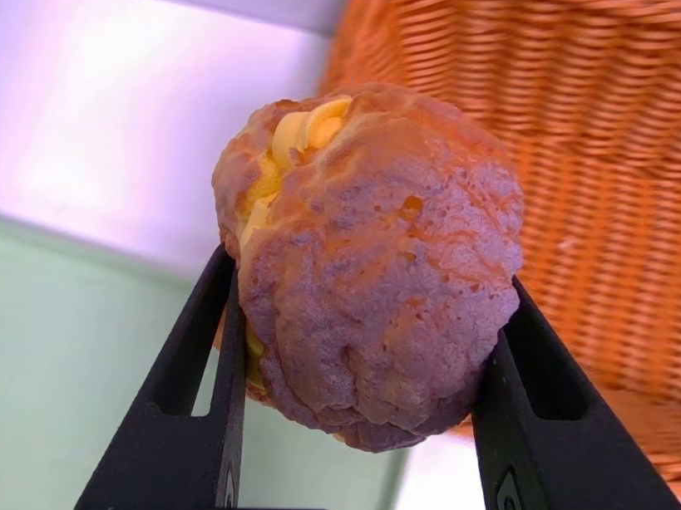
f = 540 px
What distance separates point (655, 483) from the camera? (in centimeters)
7.6
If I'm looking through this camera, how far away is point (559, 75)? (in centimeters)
27.2
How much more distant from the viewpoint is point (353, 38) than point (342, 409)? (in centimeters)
11.9
